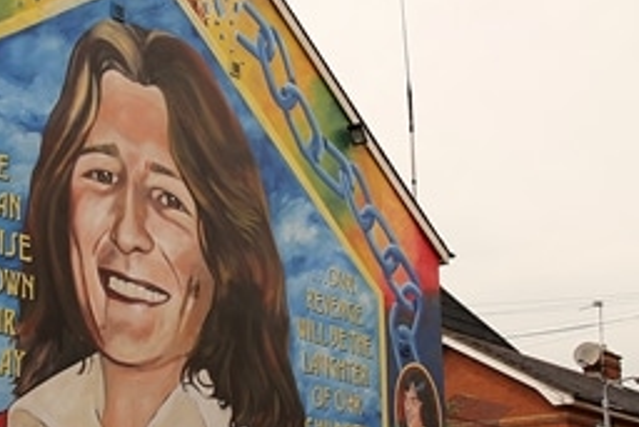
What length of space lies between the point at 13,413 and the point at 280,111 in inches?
270

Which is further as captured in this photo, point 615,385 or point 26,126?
point 615,385

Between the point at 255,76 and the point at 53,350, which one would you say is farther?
the point at 255,76

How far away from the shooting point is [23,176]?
48.7 feet

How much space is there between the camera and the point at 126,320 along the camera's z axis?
15755 millimetres

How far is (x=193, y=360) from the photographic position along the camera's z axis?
54.5ft

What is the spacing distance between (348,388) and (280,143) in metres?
3.38

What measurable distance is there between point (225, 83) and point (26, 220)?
451 cm

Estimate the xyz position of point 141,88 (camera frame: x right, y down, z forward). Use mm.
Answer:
(-2094, -1468, 16900)

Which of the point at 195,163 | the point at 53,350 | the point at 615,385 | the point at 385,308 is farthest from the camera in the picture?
the point at 615,385

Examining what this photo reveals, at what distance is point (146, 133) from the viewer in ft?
54.8

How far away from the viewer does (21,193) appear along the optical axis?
1478 centimetres

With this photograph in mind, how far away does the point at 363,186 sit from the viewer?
20785 mm

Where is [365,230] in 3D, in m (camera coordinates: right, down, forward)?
(0.64, 0.25, 20.57)

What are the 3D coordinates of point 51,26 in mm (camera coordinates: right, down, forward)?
(-2938, -2058, 15704)

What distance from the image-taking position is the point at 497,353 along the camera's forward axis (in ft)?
113

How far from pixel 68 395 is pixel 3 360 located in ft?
3.14

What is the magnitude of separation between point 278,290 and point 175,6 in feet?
12.5

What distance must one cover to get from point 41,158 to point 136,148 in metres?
1.61

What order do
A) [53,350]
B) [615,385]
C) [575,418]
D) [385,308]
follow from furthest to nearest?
[615,385], [575,418], [385,308], [53,350]

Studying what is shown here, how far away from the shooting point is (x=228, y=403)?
56.0 feet

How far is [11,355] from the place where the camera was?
1422cm
